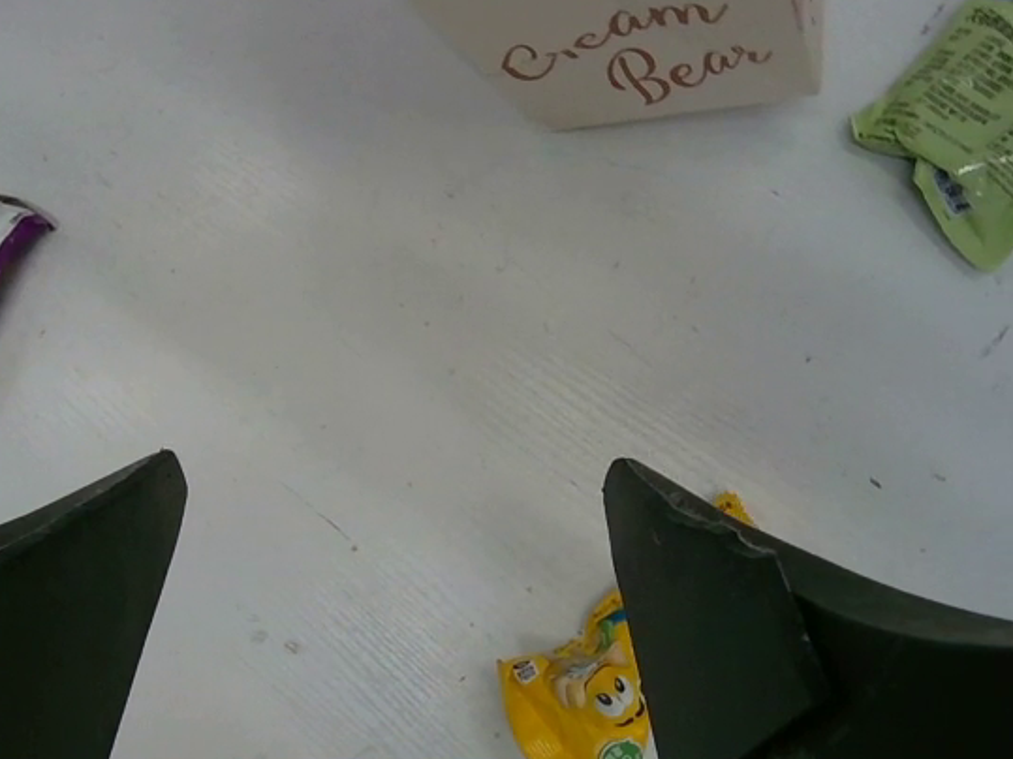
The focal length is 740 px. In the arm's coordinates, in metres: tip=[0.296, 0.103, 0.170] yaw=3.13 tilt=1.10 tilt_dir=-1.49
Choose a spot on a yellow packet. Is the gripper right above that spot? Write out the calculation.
Yellow packet: pixel (576, 701)
Where the gripper would land: (475, 509)
Error right in the picture ~ 0.038 m
Error up in the picture ~ -0.066 m
Picture right, in the arm's axes = (cos(yaw), sin(yaw)) = (cos(3.13), sin(3.13)) = (-1.000, 0.012)
Picture up, in the arm's axes = (-sin(yaw), cos(yaw)) = (-0.012, -1.000)
Move = error right * picture right + error up * picture up = 0.038 * (-1.000, 0.012) + (-0.066) * (-0.012, -1.000) = (-0.037, 0.066) m
Target = tip + move = (0.296, 0.103) + (-0.037, 0.066) = (0.259, 0.169) m
Length of the move = sqrt((-0.037)**2 + 0.066**2) = 0.076 m
Lined up (within 0.02 m)? 0.076 >= 0.02, so no
